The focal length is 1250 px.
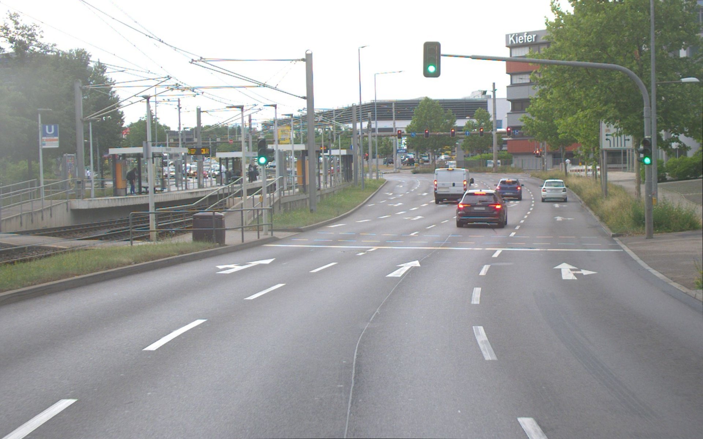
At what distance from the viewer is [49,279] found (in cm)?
1938

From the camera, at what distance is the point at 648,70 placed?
150ft

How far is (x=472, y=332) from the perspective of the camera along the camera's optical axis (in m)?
14.2

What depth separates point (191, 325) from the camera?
14.9 metres

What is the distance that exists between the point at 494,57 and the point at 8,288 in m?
22.2

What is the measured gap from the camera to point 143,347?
1264cm

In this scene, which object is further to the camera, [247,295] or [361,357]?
[247,295]

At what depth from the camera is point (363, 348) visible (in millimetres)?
12651

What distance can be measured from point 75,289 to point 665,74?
31081 mm

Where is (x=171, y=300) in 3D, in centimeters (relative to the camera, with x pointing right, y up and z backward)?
(-254, -122, -1790)

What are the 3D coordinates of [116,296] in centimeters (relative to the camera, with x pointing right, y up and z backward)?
(-348, -120, -1871)

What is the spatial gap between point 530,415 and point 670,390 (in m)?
1.79

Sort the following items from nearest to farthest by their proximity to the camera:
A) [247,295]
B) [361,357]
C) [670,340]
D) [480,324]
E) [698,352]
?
[361,357] < [698,352] < [670,340] < [480,324] < [247,295]

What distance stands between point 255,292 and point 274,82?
38.5 metres

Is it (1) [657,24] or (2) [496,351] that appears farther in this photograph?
(1) [657,24]

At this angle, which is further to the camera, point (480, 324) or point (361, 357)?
point (480, 324)

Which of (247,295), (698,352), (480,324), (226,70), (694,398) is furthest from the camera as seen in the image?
(226,70)

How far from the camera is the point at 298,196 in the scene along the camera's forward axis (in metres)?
58.6

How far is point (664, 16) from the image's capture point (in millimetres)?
45365

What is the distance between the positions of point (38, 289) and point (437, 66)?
21.1 metres

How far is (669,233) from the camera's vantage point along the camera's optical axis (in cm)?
3944

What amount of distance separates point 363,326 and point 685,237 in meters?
24.5

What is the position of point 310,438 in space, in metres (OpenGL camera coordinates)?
(-0.25, -1.42, -8.04)
